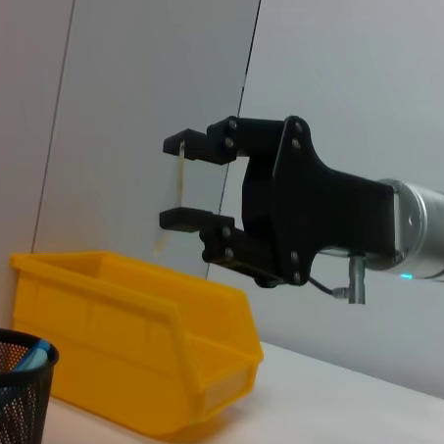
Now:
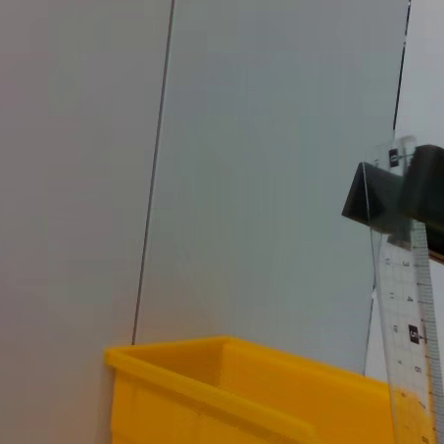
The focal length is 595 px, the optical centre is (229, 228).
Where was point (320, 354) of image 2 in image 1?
[173, 269]
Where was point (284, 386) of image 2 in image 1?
[149, 288]
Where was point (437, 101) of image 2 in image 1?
[278, 71]
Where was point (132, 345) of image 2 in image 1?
[32, 253]
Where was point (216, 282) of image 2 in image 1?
[97, 207]
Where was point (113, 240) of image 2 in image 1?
[21, 168]
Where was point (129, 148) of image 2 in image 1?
[38, 94]
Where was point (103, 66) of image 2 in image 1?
[21, 25]
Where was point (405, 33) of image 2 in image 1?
[258, 9]
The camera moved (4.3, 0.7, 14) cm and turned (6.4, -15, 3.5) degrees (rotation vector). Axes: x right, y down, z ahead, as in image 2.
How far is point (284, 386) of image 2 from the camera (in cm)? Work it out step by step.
Same point in image 1: (149, 288)
Lens distortion: small
With the camera's turn undone = (149, 288) rotated by (-6.4, 15, -3.5) degrees = (312, 357)
Shift in y = 357 − 386 = -29 px
Pixels from centre = 357 − 228 = 129 px
Depth = (focal length × move down − pixels from centre × move ahead) ÷ shift = (595 × 0.7 − 129 × 14) ÷ (-29) = (416.5 − 1806) ÷ (-29) = -1389.5 ÷ (-29) = 47.9 cm
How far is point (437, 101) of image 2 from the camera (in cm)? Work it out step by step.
Same point in image 1: (278, 71)
Lens distortion: small
With the camera's turn undone = (278, 71) rotated by (-6.4, 15, -3.5) degrees = (431, 126)
Shift in y = 126 − 101 = 25 px
Pixels from centre = 126 − 228 = -102 px
Depth = (focal length × move down − pixels from centre × move ahead) ÷ shift = (595 × 0.7 − (-102) × 14) ÷ 25 = (416.5 − (-1428)) ÷ 25 = 1844.5 ÷ 25 = 73.8 cm
